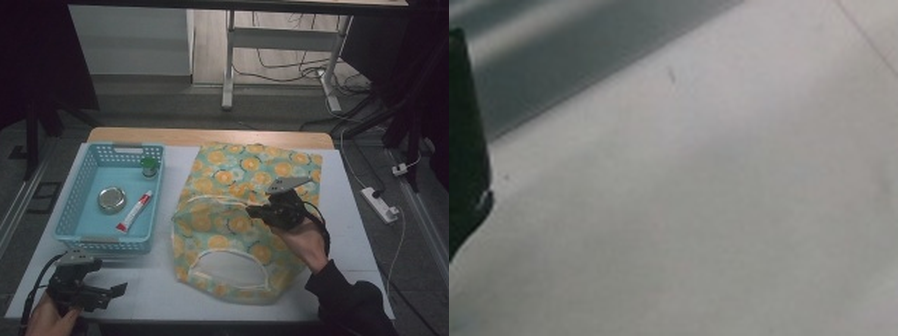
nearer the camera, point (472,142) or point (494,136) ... point (472,142)
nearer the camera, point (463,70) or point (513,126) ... point (463,70)
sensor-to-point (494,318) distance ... 12.0 cm
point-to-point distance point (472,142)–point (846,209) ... 7.5 cm
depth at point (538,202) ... 12.6 cm
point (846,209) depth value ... 13.3 cm
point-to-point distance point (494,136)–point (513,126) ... 0.4 cm
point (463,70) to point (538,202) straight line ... 4.6 cm
